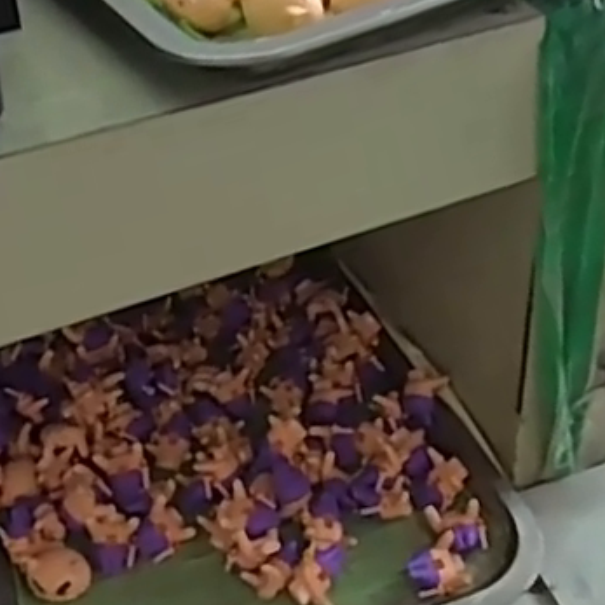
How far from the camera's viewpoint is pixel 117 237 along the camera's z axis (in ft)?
2.022

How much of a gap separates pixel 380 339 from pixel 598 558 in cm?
17.3

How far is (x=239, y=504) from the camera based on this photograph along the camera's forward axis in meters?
0.505

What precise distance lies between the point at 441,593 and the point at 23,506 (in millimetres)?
213

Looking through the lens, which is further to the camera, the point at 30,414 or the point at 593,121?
the point at 30,414

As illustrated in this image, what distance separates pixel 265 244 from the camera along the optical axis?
629mm

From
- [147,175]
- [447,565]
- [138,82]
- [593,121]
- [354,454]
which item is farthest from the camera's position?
[147,175]

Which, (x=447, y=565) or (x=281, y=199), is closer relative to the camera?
(x=447, y=565)

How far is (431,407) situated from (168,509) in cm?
15.4

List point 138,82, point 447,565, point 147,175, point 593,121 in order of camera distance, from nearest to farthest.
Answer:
point 138,82 < point 593,121 < point 447,565 < point 147,175

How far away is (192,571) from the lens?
50.4cm

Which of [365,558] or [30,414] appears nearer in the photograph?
[365,558]

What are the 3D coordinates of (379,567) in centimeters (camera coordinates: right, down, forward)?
(3.8, 13.1, 49.8)

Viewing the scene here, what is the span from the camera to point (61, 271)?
60.9cm

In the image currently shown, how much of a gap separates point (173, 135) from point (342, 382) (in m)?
0.184

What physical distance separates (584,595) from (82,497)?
25.2 centimetres

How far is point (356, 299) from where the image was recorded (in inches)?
24.37

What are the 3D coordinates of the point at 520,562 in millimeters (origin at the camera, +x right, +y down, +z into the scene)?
(104, 124, 483)

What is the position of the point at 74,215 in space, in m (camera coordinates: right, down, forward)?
(-0.141, -0.054, 0.605)

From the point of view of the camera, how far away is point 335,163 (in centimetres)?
61.1

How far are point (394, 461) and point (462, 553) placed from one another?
0.056m

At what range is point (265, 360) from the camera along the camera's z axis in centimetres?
60.1

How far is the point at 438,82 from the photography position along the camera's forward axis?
58.4 cm
